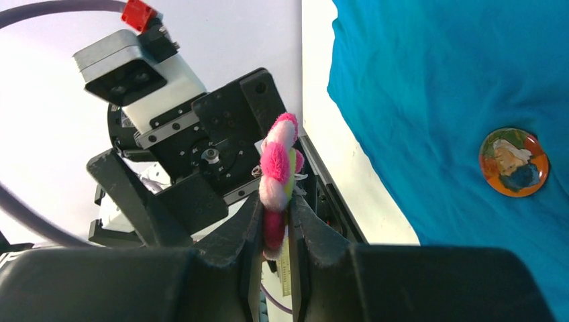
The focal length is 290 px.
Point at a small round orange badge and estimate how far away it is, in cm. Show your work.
Position in the image: (514, 162)
Endpoints: (494, 130), (531, 193)
Size in pixels = sqrt((531 - 494)^2 + (193 - 130)^2) = 73 px
Real size ≈ 4.3 cm
Distance from the camera = focal length * real size / size in pixels = 290 * 4.3 / 73 = 17.1 cm
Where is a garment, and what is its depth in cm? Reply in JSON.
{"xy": [449, 72], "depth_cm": 22.6}
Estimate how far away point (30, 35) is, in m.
0.62
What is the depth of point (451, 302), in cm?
3.0
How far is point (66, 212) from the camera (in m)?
0.86
